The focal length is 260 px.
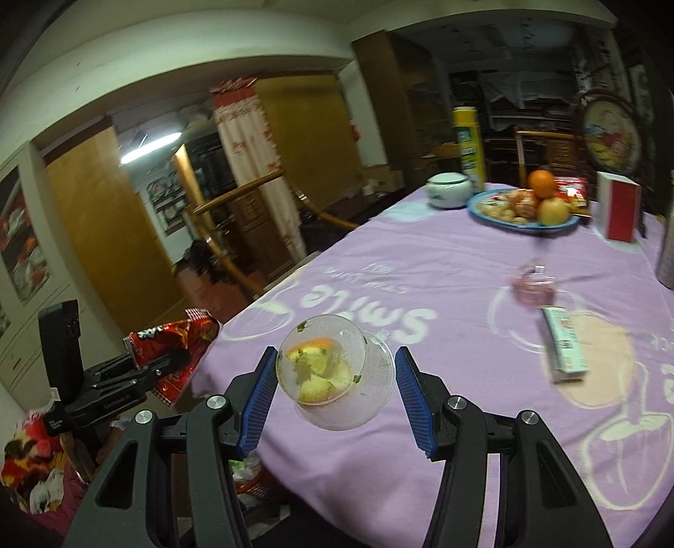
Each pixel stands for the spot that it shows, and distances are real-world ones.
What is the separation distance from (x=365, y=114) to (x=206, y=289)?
256.8cm

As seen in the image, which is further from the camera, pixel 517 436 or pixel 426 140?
pixel 426 140

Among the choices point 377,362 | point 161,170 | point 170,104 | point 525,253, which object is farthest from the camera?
point 161,170

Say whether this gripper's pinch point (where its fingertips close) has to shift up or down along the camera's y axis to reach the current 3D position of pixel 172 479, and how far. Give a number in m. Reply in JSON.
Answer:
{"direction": "down", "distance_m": 0.024}

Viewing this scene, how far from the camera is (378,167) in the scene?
205.8cm

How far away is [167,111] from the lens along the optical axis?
62.87 inches

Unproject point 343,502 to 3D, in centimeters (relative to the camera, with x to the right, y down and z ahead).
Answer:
(0.3, 17.7, 15.8)

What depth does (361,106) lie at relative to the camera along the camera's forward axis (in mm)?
2050

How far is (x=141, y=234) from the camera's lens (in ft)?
3.741

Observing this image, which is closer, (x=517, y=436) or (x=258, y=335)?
(x=517, y=436)

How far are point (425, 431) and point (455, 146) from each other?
219.1 centimetres

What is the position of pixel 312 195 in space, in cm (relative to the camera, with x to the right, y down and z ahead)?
(-22.3, -75.9, 205.4)

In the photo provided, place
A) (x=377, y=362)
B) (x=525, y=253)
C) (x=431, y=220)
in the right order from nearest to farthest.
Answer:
(x=377, y=362) → (x=525, y=253) → (x=431, y=220)

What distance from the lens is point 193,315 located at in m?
0.212

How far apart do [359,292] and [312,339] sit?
0.294 metres

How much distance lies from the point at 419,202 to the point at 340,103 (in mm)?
2069

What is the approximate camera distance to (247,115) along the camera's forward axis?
1.415 metres

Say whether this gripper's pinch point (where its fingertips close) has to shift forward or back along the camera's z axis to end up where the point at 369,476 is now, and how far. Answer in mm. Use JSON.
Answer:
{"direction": "forward", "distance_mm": 42}

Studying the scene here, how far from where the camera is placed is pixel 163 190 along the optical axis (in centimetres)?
349.5

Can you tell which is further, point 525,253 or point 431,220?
point 431,220

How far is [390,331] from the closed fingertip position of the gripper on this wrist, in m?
0.194

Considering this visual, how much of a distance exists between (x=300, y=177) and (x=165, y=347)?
77.95 inches

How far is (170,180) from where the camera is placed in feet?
11.605

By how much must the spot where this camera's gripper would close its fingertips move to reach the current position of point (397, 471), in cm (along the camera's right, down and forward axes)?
(4.6, 11.4, 3.9)

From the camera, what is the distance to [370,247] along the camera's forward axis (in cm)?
52.2

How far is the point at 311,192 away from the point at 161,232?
3.287 meters

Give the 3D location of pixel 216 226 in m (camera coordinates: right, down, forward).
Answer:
(-1.610, -0.795, 3.041)
